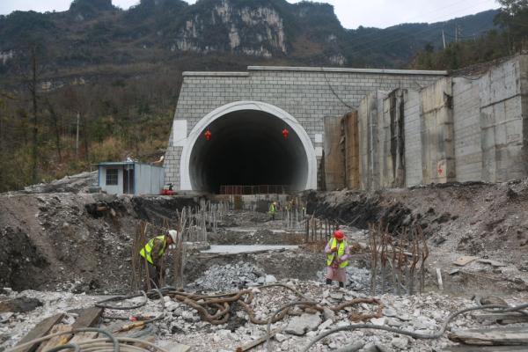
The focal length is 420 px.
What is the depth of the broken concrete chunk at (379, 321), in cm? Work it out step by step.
Opposite edges: (370, 321), (386, 319)
Physical size ≈ 15.8 cm
Size in pixels = √((386 − 370)² + (321 − 319)²) = 16 px
Depth = focal length × physical size ÷ size in pixels = 420 × 15.8 ÷ 16 = 414.8 cm
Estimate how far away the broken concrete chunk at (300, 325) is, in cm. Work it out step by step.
Opposite edges: (283, 330), (321, 318)
Physical size ≈ 39.7 cm
Size in pixels = √((321 − 283)² + (330 − 318)²) = 40 px
Depth = focal length × physical size ÷ size in pixels = 420 × 39.7 ÷ 40 = 416.9 cm
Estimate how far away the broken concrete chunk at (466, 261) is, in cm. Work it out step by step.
Opposite edges: (455, 265), (474, 256)
Physical size ≈ 34.6 cm
Size in pixels = √((474 − 455)² + (265 − 256)²) = 21 px
Depth = focal length × physical size ÷ size in pixels = 420 × 34.6 ÷ 21 = 692.0 cm
